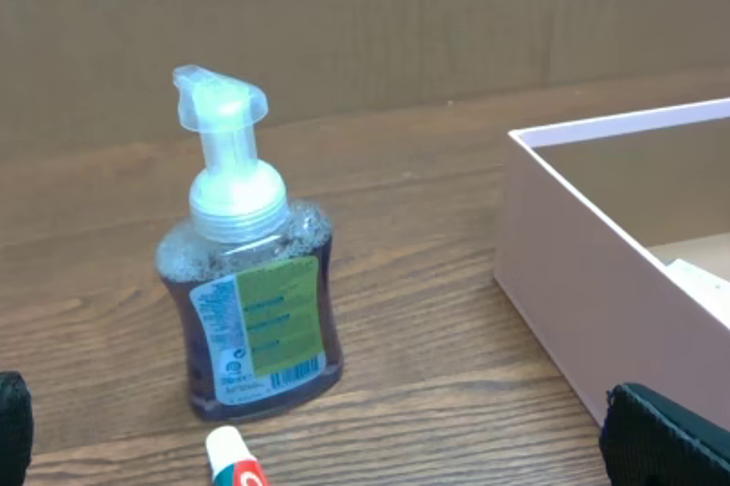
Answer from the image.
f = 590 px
Which sideways direction is away from the toothpaste tube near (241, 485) for the gripper, left or right? Right
Direction to move the toothpaste cap near (225, 447) so it's aligned with the gripper (right/left, image frame)? Right
Which way in the image, up or down, should the robot move the toothpaste cap near (225, 447) to put it at the soap pump bottle? Up
Looking across the image horizontally, which side of the gripper fingers is the soap pump bottle on? Left
Does a forward translation of 10 inches leave the gripper's fingertips short of the point level with the toothpaste cap near (225, 447)? Yes or no? No
Compared to the soap pump bottle, which way vertically is the toothpaste tube in the image, down or up? Down
